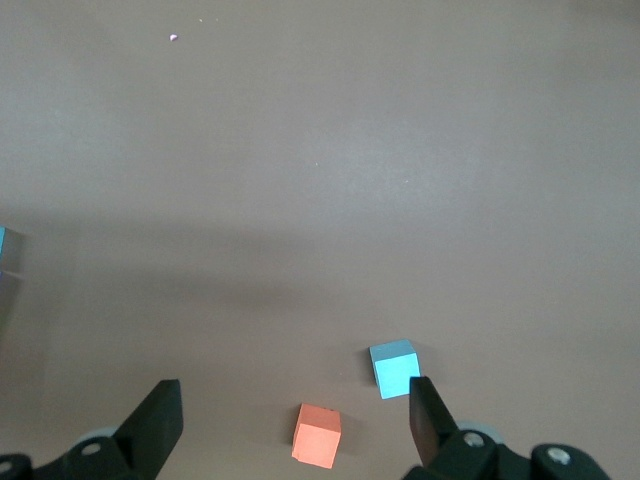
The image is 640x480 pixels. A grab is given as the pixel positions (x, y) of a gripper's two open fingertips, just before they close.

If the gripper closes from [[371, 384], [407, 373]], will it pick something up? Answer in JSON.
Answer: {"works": true}

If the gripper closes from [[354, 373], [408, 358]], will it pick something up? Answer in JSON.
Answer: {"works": false, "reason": "finger_hits_object"}

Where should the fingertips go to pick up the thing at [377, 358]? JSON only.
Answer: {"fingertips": [[368, 379], [421, 355]]}

